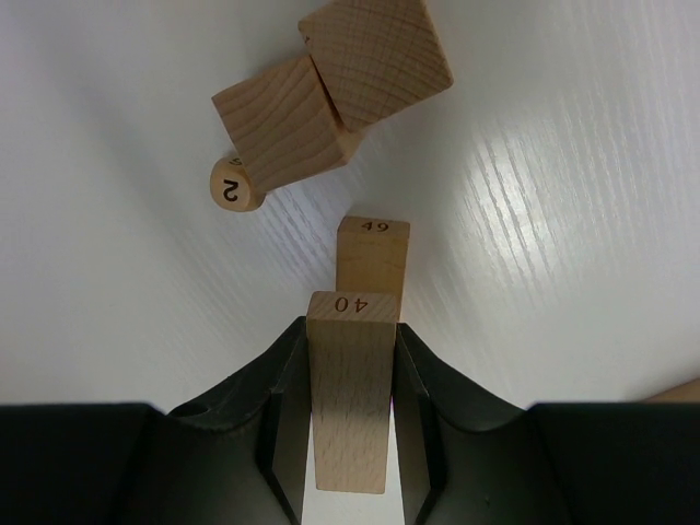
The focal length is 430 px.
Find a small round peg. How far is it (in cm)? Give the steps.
Location: (234, 194)
Opposite edges: (216, 163), (248, 210)
Size in pixels = sqrt((248 - 216)^2 + (210 - 163)^2) = 57 px
Actual size ≈ 1.8 cm
Depth = focal length * actual size / size in pixels = 430 * 1.8 / 57 = 13.6 cm
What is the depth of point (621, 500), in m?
0.030
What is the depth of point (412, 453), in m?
0.077
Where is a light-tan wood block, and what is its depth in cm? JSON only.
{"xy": [351, 327], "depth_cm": 11.8}
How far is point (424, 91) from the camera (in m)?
0.107
